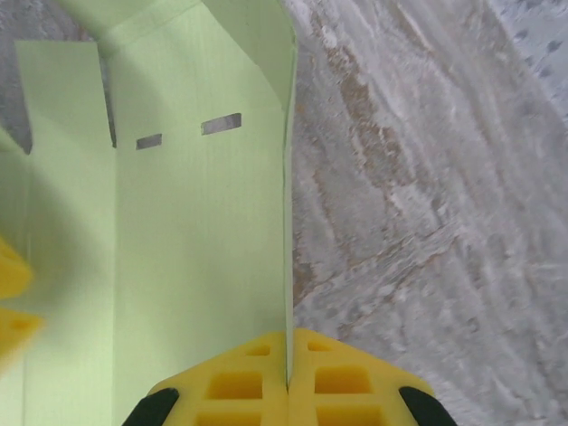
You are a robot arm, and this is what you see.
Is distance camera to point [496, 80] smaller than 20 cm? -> no
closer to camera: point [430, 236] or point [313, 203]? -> point [313, 203]
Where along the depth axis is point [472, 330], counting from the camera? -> around 30.6 cm
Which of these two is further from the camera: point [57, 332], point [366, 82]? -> point [366, 82]
